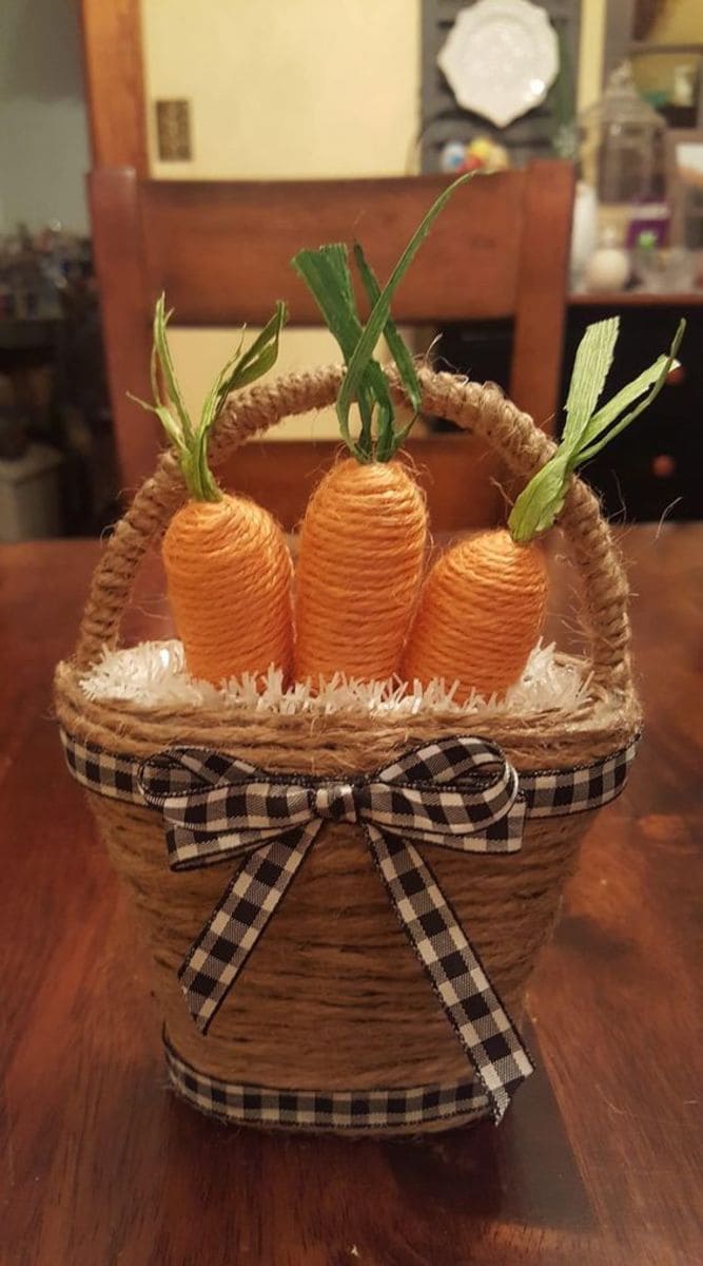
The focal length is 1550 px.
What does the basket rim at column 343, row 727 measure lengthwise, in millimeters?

148 millimeters.

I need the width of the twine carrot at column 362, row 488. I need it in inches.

Looks like 1.1 inches.

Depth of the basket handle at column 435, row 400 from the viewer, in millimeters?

That's 423 millimeters.

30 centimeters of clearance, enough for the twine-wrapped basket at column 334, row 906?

Yes.

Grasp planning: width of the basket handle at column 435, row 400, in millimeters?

That'd be about 126 millimeters.

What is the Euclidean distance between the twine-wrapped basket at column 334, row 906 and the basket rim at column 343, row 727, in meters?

That's roughly 0.050 meters.

